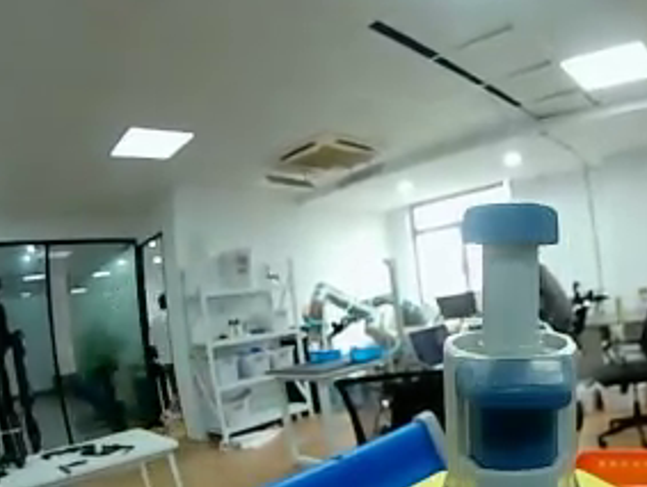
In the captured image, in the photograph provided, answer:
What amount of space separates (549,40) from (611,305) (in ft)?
9.114

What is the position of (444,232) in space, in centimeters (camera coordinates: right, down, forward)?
(161.8, -15.6, 637.2)

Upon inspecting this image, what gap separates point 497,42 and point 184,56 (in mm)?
1877

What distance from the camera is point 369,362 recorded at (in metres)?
3.451

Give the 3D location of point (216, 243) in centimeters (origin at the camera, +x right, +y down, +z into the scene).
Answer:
(-119.4, -1.9, 525.3)

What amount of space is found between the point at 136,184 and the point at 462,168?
11.472 ft

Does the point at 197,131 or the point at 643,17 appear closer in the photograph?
the point at 643,17

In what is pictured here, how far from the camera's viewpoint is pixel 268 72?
118.37 inches

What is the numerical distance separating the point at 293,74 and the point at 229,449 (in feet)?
10.550

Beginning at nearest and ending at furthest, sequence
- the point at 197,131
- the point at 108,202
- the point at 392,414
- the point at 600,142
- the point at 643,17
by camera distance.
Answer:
the point at 392,414, the point at 643,17, the point at 197,131, the point at 600,142, the point at 108,202

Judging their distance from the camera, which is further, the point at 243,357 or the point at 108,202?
the point at 108,202

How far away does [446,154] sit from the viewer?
15.087 feet

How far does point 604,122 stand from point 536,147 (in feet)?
2.654

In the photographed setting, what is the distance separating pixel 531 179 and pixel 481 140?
5.018 ft

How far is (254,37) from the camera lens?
8.491 ft

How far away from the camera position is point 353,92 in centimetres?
337.9

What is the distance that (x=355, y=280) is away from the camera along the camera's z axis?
637.3cm

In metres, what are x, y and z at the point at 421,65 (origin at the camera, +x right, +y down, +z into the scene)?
(0.568, -1.169, 2.993)

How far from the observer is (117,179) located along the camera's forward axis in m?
4.641

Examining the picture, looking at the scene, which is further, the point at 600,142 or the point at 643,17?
the point at 600,142

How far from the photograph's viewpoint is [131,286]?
5.922 meters

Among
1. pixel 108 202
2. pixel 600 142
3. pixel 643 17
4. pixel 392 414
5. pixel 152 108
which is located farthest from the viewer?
pixel 108 202

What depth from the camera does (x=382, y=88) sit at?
3.336 m
